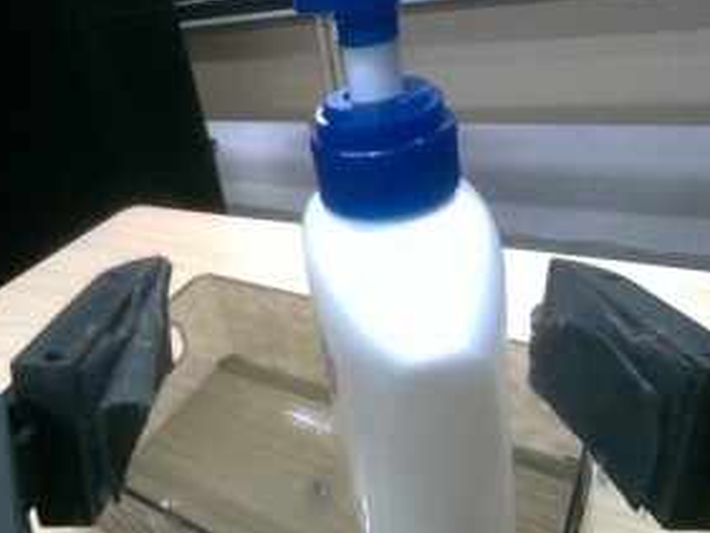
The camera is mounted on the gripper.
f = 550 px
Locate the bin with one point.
[248, 430]
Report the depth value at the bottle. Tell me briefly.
The bottle is at a depth of 11.6 centimeters.
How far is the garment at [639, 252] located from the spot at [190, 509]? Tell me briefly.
I can't spot any garment.
